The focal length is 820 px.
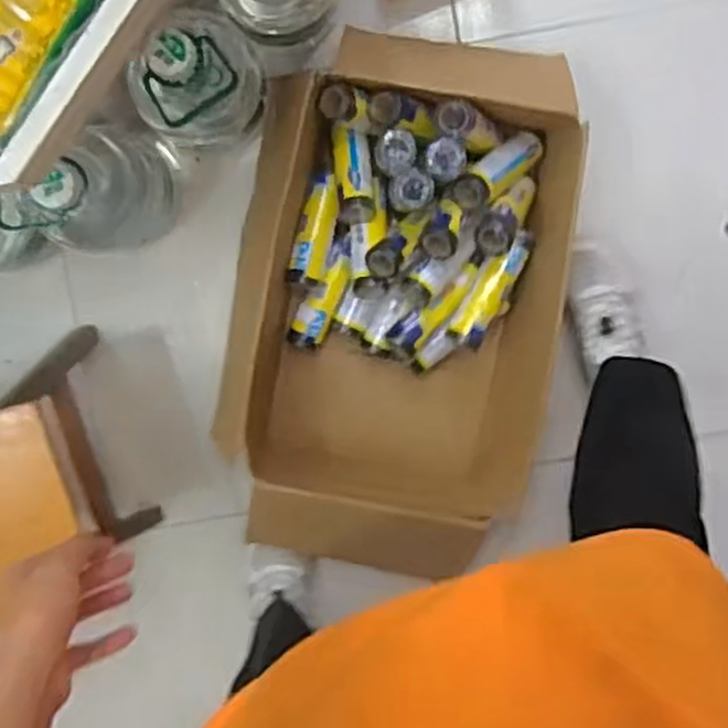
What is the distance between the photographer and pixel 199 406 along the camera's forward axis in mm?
1167

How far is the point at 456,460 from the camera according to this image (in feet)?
3.95

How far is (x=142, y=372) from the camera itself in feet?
3.79

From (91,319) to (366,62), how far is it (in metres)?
0.52

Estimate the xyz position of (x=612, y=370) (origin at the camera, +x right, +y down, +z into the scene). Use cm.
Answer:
(28.5, 0.1, 97.2)

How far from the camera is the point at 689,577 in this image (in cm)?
64.7

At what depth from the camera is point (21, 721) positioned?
0.43 meters

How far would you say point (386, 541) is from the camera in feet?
3.41

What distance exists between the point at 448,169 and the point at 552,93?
153mm

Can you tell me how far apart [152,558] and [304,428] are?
40.2 cm

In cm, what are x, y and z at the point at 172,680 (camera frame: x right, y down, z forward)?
(-31.7, 50.3, 137.9)

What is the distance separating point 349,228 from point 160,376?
34.4cm

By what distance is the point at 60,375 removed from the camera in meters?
1.06

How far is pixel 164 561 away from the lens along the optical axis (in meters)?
1.39

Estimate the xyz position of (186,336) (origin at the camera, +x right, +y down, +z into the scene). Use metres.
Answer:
(-0.255, -0.044, 1.151)

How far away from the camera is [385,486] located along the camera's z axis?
1221mm
